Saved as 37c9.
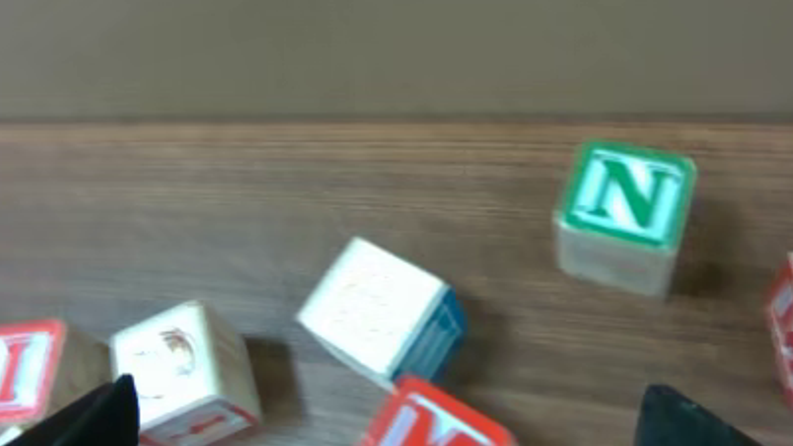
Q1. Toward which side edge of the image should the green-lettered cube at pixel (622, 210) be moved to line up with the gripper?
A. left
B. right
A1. A.

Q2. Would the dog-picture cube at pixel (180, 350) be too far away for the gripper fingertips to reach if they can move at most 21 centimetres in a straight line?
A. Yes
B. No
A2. B.

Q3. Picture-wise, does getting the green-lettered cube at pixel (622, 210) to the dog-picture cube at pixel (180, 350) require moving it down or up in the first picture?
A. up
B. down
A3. B.

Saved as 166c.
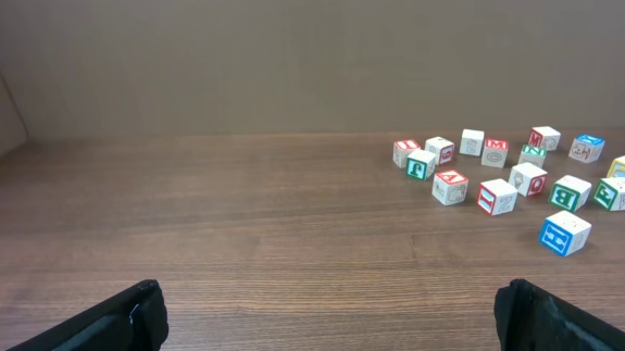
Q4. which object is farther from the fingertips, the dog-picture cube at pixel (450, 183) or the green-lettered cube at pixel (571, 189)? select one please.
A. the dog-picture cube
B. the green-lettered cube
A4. B.

